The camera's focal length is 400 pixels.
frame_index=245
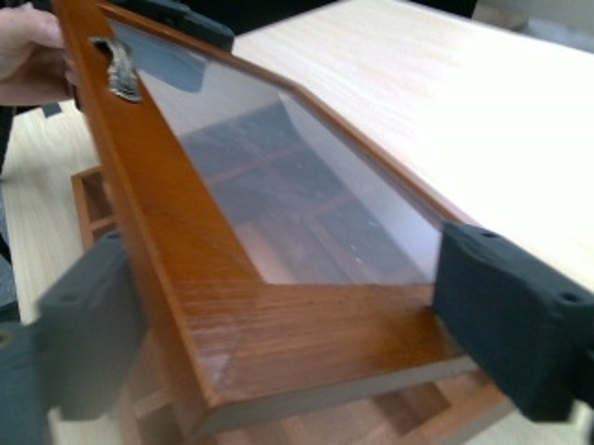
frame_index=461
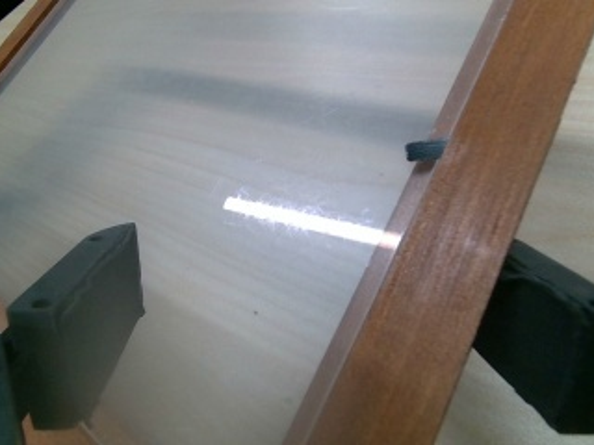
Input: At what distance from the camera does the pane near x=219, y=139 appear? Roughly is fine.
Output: Roughly 21 cm.
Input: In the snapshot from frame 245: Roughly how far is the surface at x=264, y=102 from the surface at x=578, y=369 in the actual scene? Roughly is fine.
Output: Roughly 22 cm.
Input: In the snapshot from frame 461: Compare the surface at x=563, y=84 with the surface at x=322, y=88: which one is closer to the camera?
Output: The surface at x=563, y=84.
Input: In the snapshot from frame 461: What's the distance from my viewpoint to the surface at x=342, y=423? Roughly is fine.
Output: Roughly 7 cm.
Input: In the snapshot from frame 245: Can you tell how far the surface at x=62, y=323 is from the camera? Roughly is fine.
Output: Roughly 6 cm.
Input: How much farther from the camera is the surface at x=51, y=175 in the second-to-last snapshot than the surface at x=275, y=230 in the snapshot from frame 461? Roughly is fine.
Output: 22 cm.
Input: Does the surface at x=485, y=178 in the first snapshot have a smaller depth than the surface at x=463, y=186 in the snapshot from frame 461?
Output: No.
